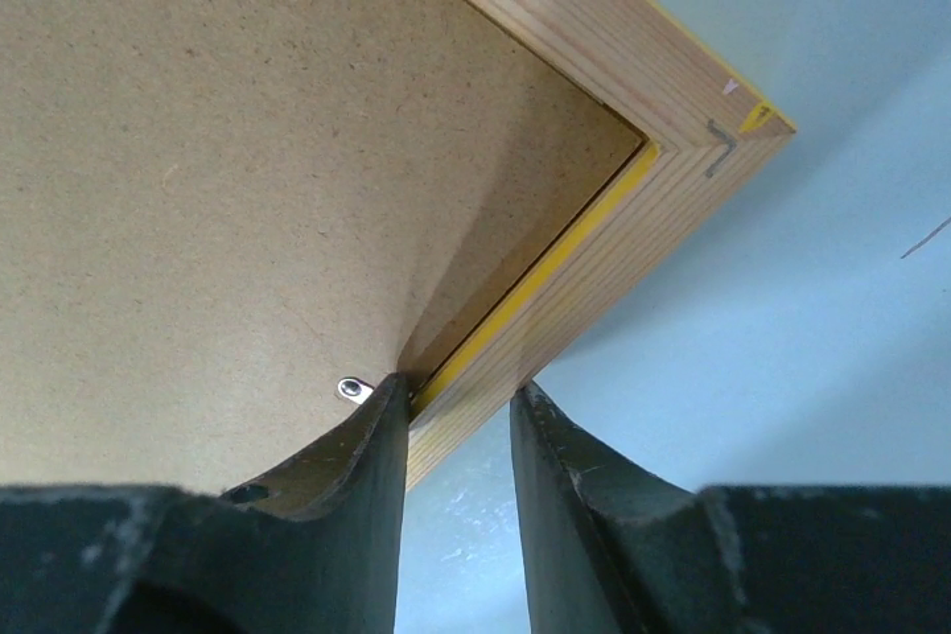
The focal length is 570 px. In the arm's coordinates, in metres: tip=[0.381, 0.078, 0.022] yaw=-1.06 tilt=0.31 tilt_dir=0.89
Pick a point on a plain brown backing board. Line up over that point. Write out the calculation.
Plain brown backing board: at (237, 192)
Spot straight below the gripper: (459, 384)
Error right in the picture ~ -0.053 m
Error up in the picture ~ 0.049 m
Picture right, in the arm's axes = (cos(yaw), sin(yaw)) = (cos(-1.06), sin(-1.06)) = (0.489, -0.872)
Picture up, in the arm's axes = (-sin(yaw), cos(yaw)) = (0.872, 0.489)
Move = error right * picture right + error up * picture up = -0.053 * (0.489, -0.872) + 0.049 * (0.872, 0.489) = (0.017, 0.070) m
New position = tip + move = (0.381, 0.078) + (0.017, 0.070) = (0.398, 0.148) m
Length of the move = sqrt(0.017**2 + 0.070**2) = 0.072 m
Lined up before moving (within 0.02 m)? 0.072 >= 0.02, so no
